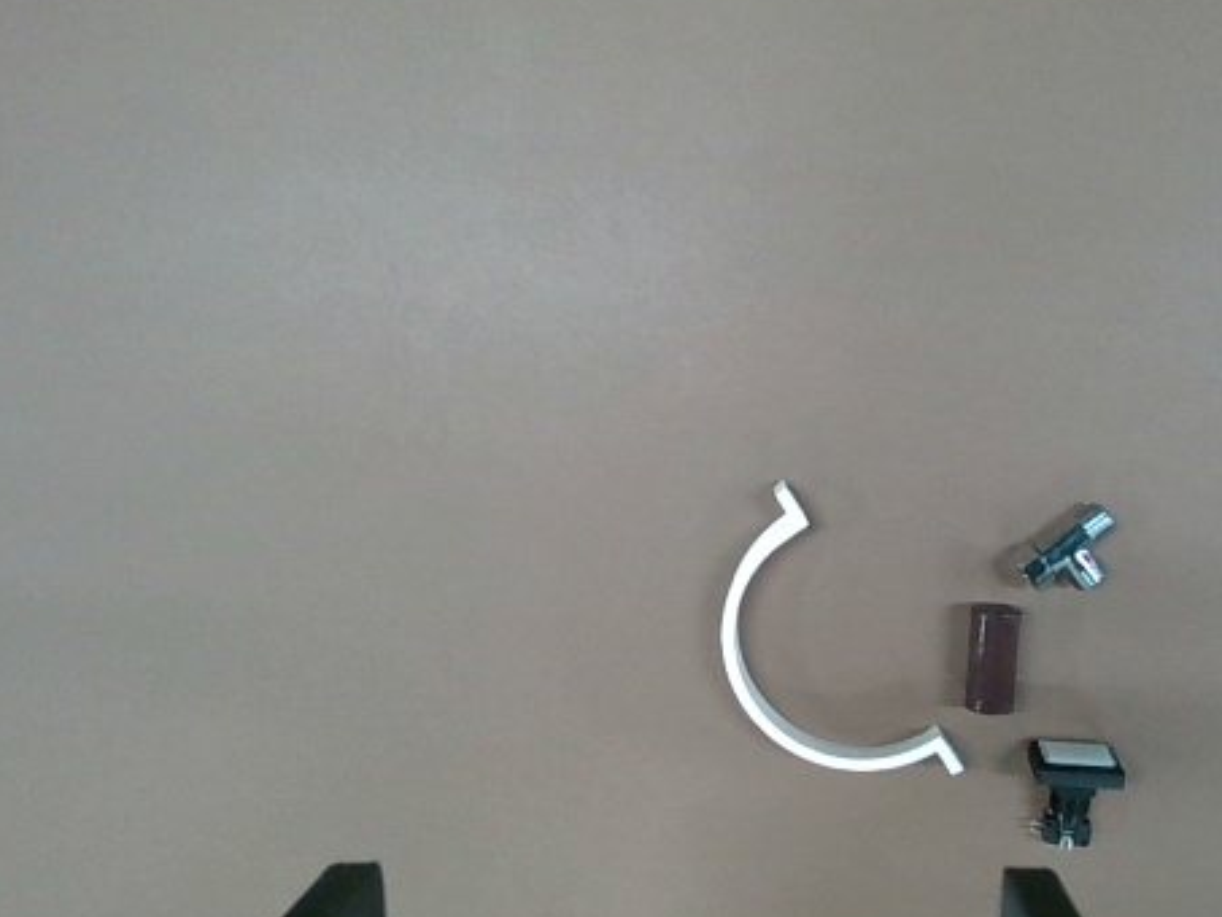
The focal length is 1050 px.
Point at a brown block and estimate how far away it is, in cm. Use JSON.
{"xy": [988, 659], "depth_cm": 60.3}
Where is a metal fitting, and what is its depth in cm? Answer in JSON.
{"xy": [1066, 554], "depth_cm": 59.7}
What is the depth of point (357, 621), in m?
0.646
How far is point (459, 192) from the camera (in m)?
0.608
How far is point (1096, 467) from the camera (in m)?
0.608
